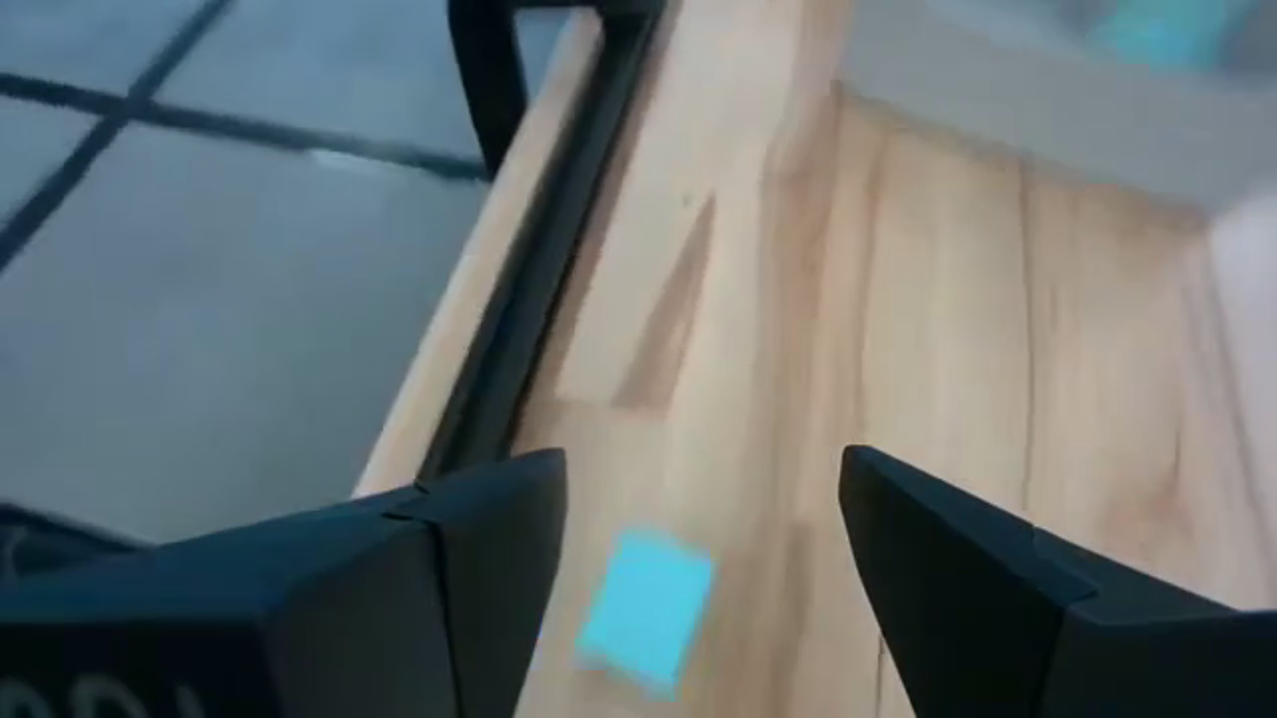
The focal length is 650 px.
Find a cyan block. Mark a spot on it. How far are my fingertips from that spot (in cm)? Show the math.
Where the fingertips would meet: pixel (705, 478), depth ≈ 11.0 cm
Cyan block: pixel (635, 637), depth ≈ 18.8 cm
Ahead = object depth - fingertip depth = 18.8 - 11.0 = 7.8 cm
Right of the fingertips ≈ -1.3 cm
Down from the fingertips ≈ 6.0 cm
Total distance = √(ahead² + right² + down²) = √(7.8² + (-1.3)² + 6.0²) = 9.9 cm
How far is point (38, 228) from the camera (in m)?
1.301
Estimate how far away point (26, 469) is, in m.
1.051
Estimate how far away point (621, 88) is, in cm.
28.5
